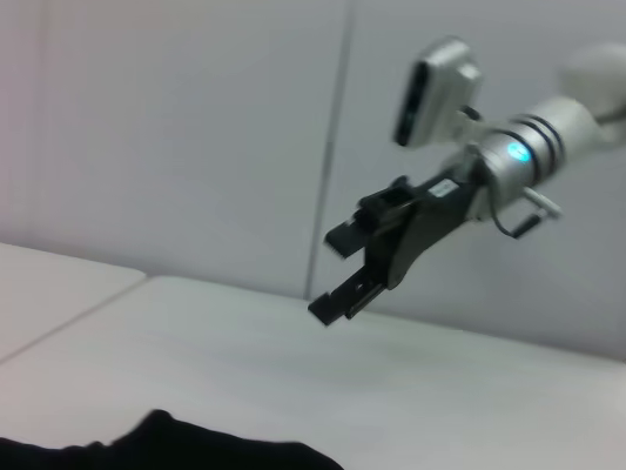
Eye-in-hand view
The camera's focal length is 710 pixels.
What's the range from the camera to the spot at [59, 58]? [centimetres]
roughly 86.5 cm
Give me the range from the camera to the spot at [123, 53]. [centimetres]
roughly 84.9 cm
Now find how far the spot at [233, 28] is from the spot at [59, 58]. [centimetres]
roughly 22.0 cm
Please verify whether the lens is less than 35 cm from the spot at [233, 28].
no
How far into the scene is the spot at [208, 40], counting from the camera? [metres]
roughly 0.826 m
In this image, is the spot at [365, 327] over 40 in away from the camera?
no
